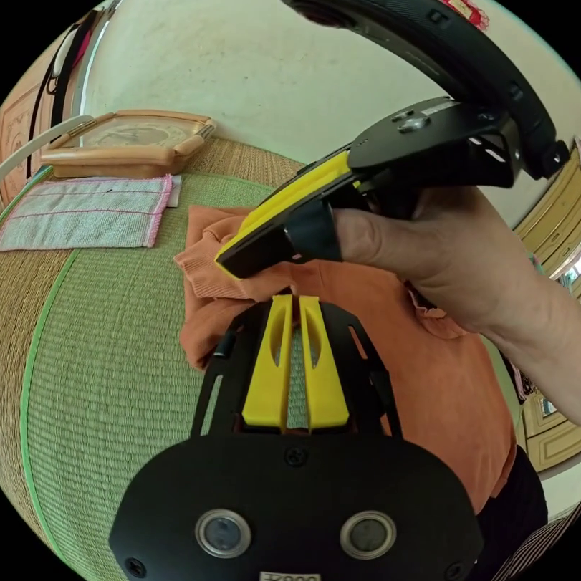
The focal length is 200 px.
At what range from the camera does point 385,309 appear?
11.78 inches

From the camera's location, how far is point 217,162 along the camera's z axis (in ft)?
1.25

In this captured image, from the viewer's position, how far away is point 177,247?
21.5cm

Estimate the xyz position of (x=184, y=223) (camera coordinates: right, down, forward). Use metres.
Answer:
(-0.140, -0.091, 0.240)

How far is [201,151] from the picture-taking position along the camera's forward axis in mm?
397

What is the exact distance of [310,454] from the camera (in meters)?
0.04

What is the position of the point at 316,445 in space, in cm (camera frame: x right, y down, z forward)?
(0.7, 4.5, 4.7)

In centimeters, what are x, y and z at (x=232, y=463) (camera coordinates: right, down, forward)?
(-1.7, 4.8, 4.2)

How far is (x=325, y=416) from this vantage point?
0.201 ft

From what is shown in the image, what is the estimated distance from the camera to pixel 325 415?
6.2cm

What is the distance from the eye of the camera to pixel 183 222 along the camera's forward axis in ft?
0.79

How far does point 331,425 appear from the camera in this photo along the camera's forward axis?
2.34 inches
